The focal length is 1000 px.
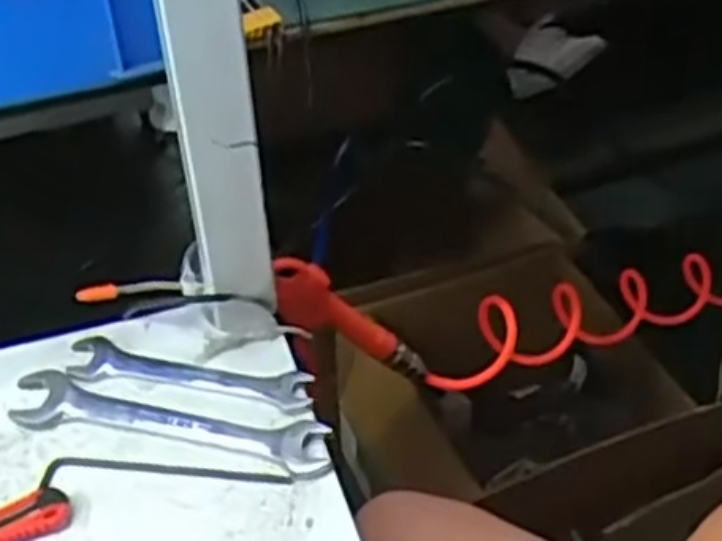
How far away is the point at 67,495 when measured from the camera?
1.847ft

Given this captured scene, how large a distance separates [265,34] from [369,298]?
1.769ft

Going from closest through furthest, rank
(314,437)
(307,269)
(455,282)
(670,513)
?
(314,437) → (307,269) → (670,513) → (455,282)

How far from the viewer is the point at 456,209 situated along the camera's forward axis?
1318 mm

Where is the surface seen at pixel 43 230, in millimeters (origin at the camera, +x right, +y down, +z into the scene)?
(-379, -48, 1217)

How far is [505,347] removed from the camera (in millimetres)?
899

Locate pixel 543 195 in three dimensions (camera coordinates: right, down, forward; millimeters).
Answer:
(223, -92, 1217)

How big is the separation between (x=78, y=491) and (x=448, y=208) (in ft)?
2.720

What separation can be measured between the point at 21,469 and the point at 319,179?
750 mm

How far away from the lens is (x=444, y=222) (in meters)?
1.358

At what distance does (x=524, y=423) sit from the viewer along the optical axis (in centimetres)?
126.2

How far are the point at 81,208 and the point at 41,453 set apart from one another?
605mm

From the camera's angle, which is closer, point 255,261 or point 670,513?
point 255,261

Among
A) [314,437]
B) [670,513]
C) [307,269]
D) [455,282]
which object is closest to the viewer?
[314,437]

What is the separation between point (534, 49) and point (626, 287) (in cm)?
100.7

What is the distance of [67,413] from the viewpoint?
0.608 meters

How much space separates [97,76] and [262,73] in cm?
13.3

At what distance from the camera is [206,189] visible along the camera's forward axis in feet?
1.940

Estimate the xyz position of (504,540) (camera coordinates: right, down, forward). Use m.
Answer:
(0.095, 0.179, 0.663)

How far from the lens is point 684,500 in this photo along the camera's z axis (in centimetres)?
97.7

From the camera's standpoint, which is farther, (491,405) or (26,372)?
(491,405)

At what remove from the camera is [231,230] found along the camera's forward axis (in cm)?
61.3

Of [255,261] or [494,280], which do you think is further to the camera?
[494,280]
